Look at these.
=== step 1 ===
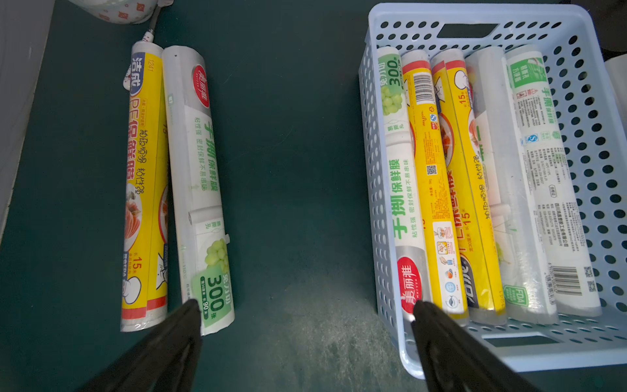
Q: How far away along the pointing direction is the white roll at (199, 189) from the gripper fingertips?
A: 5.7 in ahead.
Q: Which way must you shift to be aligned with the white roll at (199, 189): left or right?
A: left
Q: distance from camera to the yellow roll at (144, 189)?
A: It's roughly 9.4 in from the lens.
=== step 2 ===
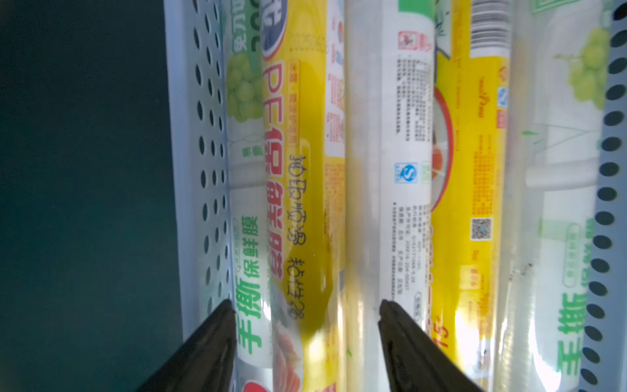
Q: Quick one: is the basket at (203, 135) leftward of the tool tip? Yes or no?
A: Yes.
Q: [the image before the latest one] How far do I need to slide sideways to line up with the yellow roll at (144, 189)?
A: It comes to 7.1 in to the left.
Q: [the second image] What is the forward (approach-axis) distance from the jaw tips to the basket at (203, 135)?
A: 1.7 in from the fingertips.
